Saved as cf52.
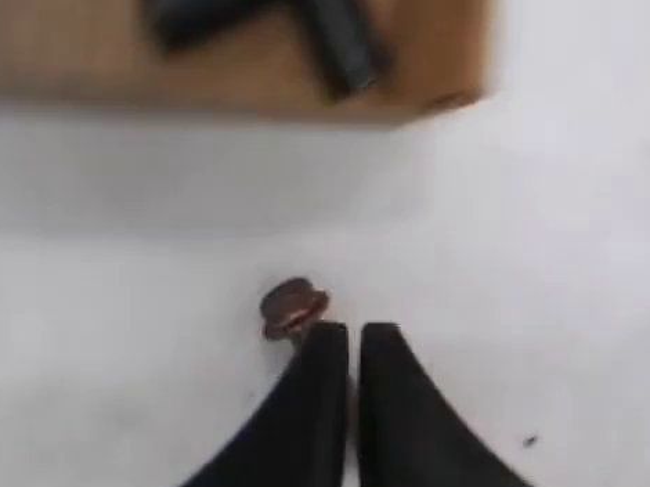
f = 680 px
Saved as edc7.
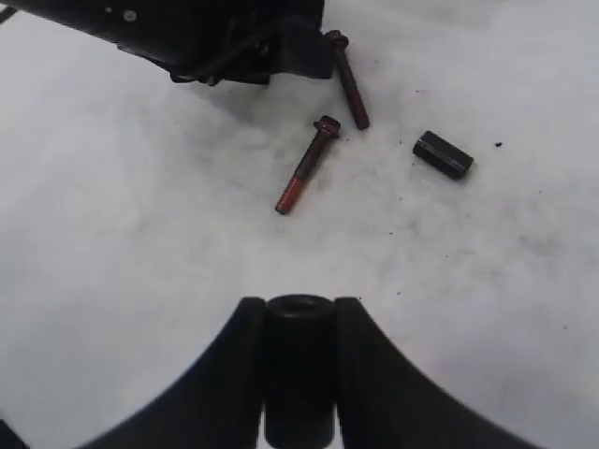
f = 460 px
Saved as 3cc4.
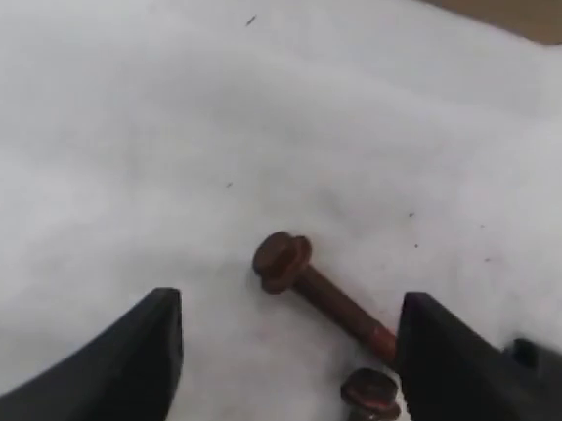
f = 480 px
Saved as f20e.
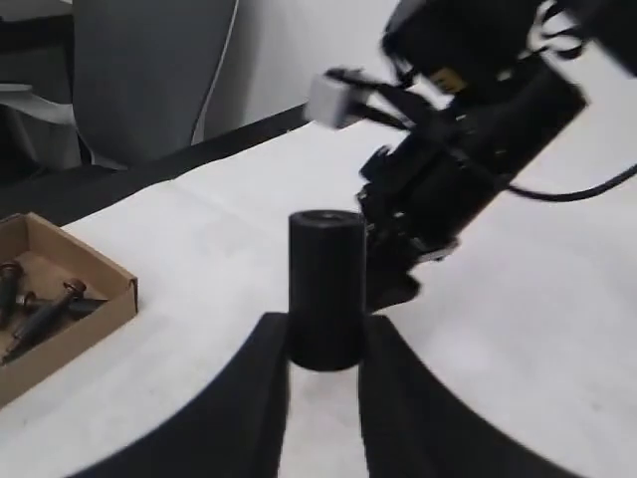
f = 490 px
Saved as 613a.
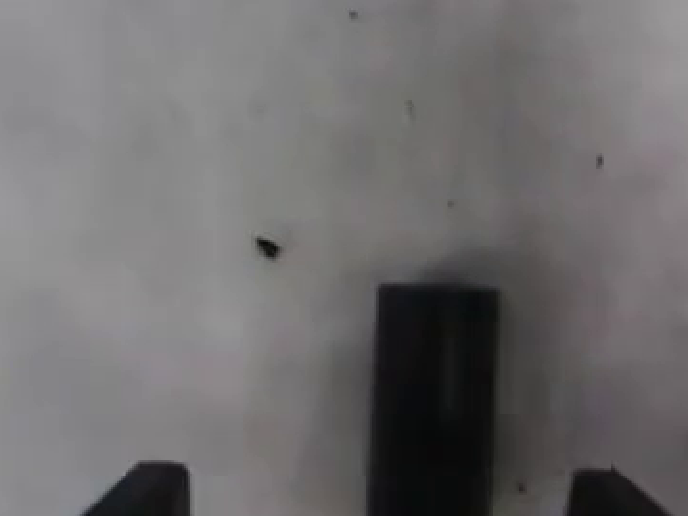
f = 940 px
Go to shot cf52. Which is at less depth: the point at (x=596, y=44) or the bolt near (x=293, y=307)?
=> Going with the bolt near (x=293, y=307).
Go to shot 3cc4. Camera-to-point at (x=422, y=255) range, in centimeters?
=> I'd say 17.9 cm.
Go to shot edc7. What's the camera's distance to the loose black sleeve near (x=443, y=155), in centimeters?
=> Roughly 28.5 cm from the viewpoint.
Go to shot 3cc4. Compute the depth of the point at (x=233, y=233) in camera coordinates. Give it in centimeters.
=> The point at (x=233, y=233) sits about 15.6 cm away.
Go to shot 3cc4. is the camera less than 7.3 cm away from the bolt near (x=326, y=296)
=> no
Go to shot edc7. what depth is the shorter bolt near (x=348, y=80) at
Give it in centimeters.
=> Roughly 31.9 cm.
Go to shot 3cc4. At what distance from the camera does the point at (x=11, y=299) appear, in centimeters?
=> The camera is 13.9 cm from the point at (x=11, y=299).
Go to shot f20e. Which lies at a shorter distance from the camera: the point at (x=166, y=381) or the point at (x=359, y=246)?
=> Pretty sure it's the point at (x=359, y=246).
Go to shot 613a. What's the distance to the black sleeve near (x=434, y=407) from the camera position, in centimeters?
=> I'd say 13.2 cm.
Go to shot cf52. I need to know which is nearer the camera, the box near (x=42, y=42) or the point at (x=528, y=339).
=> The box near (x=42, y=42), I think.
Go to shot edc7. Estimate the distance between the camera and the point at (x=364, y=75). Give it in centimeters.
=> I'd say 32.8 cm.
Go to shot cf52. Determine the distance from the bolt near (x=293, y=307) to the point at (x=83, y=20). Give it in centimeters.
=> Straight line: 9.7 cm.
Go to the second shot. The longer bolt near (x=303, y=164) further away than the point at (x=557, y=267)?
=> yes
